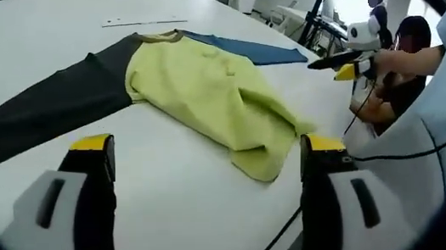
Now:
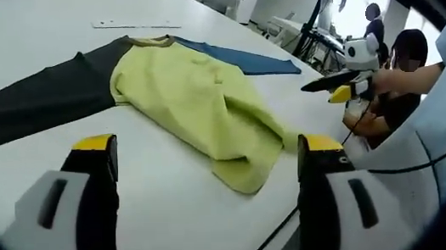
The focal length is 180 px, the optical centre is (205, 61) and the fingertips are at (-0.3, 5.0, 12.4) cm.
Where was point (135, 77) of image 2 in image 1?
[149, 74]
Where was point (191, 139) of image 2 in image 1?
[210, 132]
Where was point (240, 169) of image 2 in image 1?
[259, 158]
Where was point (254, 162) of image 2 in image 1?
[271, 150]
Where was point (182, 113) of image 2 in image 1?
[199, 108]
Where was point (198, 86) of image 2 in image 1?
[213, 80]
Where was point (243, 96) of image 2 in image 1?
[255, 87]
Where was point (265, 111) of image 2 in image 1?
[278, 101]
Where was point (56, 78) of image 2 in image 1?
[69, 80]
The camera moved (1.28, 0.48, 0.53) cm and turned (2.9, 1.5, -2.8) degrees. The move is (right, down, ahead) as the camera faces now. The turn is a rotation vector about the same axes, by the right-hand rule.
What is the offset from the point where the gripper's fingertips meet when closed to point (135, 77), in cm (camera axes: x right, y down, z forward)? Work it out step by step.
In image 1: (149, 74)
Lens distortion: small
Corrected for the turn = (149, 74) rotated by (-2.9, -1.5, 2.8) degrees = (143, 80)
Parallax in x = 143 - 135 = 8 px, too small to triangulate
Estimated depth ≈ 28.2 cm
Right of the camera ≈ -11.7 cm
Down from the camera ≈ 2.6 cm
From the fingertips = (right, down, depth) - fingertips = (-11.7, 2.6, 28.2) - (-0.3, 5.0, 12.4) = (-11.4, -2.4, 15.8) cm
Between the fingers? no
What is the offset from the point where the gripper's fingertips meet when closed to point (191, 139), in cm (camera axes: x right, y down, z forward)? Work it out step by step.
In image 1: (210, 132)
Lens distortion: too large to triangulate
Estimated depth ≈ 20.6 cm
Right of the camera ≈ -1.7 cm
Down from the camera ≈ 9.6 cm
From the fingertips = (right, down, depth) - fingertips = (-1.7, 9.6, 20.6) - (-0.3, 5.0, 12.4) = (-1.4, 4.6, 8.2) cm
Between the fingers? no
